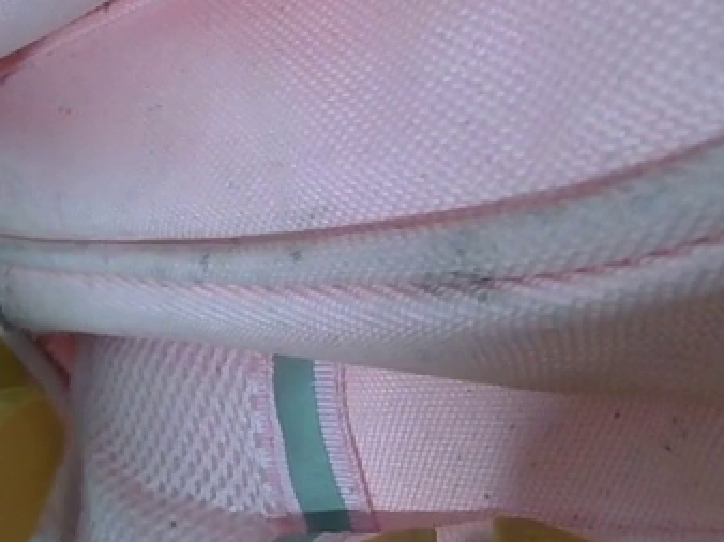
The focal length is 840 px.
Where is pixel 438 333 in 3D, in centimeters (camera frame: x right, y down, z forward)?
(0.8, 0.6, 8.3)

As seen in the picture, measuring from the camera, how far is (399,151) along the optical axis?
8.3 centimetres

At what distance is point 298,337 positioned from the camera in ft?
0.319

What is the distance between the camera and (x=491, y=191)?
75mm

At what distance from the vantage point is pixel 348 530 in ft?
0.373

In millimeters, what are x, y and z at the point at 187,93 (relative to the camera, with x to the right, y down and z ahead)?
(-22, -23, 110)

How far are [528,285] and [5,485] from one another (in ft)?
0.315

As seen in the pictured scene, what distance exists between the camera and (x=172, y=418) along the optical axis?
0.130m

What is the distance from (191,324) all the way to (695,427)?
0.208 feet

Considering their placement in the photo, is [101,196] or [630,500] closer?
[630,500]

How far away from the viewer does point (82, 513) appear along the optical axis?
0.470 feet

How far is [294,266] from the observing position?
3.72 inches

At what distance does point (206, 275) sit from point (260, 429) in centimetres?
2.7

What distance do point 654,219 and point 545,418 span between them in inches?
1.35

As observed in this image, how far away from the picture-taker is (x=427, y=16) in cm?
8.2

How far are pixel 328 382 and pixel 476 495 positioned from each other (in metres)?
0.025

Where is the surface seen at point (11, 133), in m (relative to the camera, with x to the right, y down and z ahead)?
(-0.055, -0.022, 0.139)

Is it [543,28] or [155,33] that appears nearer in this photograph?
[543,28]

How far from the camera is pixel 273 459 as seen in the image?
0.119 metres

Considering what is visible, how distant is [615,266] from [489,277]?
0.041 feet

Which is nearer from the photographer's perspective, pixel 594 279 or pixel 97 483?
pixel 594 279
